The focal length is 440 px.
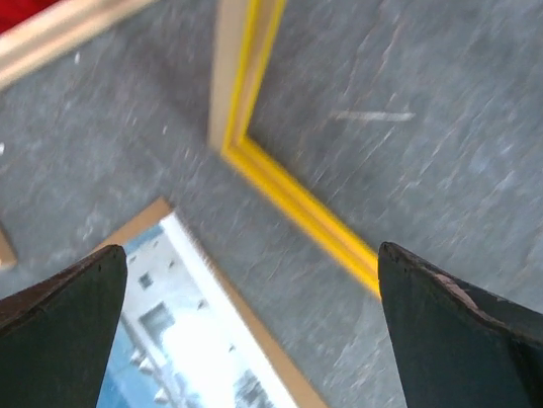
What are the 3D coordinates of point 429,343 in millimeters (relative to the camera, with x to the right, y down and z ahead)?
(38, 33, 106)

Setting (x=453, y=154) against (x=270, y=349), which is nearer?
(x=270, y=349)

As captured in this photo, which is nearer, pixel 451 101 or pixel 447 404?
pixel 447 404

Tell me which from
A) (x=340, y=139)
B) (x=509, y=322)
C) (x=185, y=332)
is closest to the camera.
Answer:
(x=509, y=322)

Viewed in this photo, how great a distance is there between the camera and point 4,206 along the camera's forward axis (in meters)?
0.345

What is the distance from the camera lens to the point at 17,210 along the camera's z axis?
34.5 cm

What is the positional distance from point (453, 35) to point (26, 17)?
354 mm

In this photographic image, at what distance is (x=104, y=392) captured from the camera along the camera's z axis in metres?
0.335

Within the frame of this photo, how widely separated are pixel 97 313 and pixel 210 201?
0.239m

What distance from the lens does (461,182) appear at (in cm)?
36.9

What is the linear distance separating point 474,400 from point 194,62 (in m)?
0.336

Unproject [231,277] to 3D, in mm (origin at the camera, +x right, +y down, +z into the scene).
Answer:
(-33, 59, 352)

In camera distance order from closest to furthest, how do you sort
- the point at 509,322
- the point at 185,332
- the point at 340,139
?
the point at 509,322
the point at 185,332
the point at 340,139

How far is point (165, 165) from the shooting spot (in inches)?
13.99

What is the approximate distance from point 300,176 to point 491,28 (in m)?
0.212

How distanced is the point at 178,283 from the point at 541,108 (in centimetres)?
33.8

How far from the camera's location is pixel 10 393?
77mm

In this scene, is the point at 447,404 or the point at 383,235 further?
the point at 383,235

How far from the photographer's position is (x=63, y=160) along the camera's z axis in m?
0.351

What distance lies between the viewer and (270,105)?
365 mm

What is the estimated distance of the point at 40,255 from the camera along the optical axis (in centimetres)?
34.4

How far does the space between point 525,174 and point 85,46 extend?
38.5 cm

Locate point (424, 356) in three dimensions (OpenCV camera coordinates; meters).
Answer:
(0.037, 0.038, 0.109)
